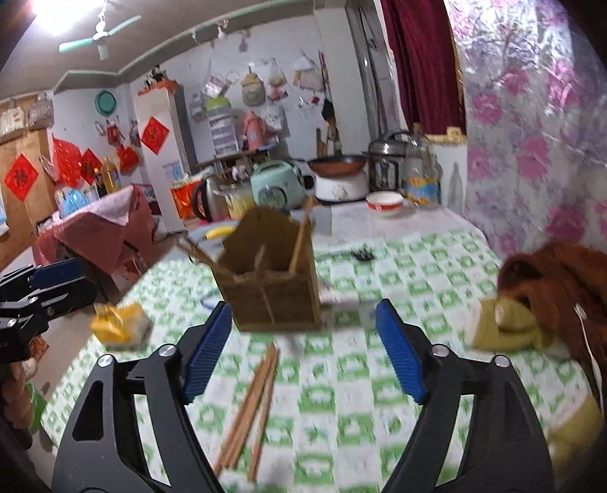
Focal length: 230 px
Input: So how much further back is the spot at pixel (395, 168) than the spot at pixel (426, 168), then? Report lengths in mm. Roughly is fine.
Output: 142 millimeters
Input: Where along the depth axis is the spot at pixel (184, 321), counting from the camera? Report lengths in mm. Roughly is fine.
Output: 414 millimeters
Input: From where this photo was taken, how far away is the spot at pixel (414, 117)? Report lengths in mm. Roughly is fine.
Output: 866 millimeters
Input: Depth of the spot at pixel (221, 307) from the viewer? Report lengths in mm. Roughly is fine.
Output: 108 millimeters
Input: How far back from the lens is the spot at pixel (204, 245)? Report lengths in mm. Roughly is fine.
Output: 760 millimeters
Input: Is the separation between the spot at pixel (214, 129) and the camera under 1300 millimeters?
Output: no
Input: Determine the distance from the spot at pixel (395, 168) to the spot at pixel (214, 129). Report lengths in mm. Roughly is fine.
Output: 1819 millimeters
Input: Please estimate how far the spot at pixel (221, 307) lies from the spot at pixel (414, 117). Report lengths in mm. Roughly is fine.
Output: 1111 millimeters
